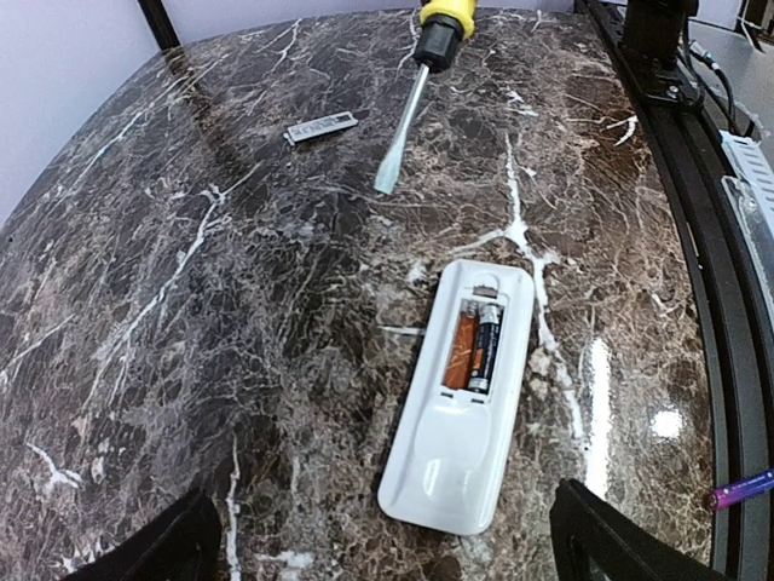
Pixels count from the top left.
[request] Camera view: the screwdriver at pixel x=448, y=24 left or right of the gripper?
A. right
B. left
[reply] A. right
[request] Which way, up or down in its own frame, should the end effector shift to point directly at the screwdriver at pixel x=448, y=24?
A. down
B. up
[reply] B. up
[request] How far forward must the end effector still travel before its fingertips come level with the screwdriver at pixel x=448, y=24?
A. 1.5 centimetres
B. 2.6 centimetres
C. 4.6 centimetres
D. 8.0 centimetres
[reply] D. 8.0 centimetres
